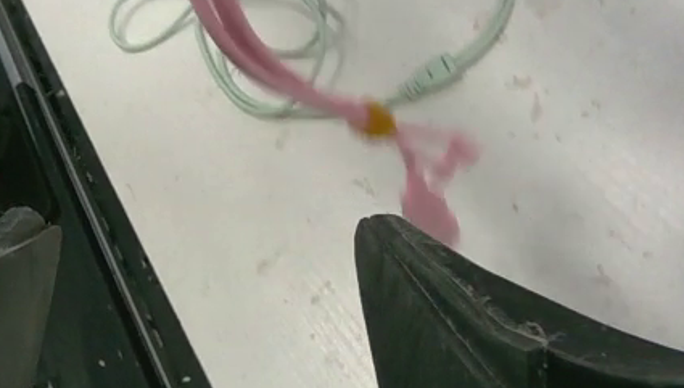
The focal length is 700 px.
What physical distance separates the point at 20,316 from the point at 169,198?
301mm

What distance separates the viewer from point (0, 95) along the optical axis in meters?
0.510

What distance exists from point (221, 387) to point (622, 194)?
21.0cm

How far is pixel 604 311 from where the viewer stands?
0.301 metres

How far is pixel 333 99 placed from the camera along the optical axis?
382mm

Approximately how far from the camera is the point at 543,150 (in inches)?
13.01

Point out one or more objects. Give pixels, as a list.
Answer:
- pink cable (235, 12)

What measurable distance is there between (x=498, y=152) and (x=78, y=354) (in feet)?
0.871

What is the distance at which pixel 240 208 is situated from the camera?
39.2cm

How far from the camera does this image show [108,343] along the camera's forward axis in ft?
1.315

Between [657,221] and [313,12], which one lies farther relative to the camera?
[313,12]

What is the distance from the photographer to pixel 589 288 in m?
0.306

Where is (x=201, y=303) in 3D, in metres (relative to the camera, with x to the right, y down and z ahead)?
(-0.078, 0.061, 0.385)

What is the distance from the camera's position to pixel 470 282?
107 millimetres

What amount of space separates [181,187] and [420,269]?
12.71 inches

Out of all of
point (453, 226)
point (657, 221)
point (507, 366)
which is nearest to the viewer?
point (507, 366)

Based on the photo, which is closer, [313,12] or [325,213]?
[325,213]

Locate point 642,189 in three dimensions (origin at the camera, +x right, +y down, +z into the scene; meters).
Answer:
(0.120, -0.003, 0.309)
